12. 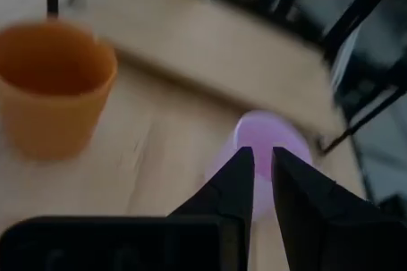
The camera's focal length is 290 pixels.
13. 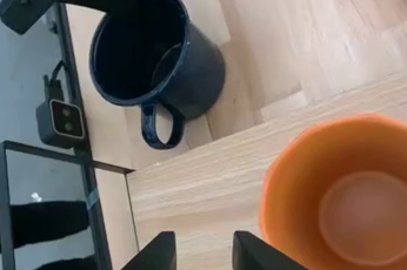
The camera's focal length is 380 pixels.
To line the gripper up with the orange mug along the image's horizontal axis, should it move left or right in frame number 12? left
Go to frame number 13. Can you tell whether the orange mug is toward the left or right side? right
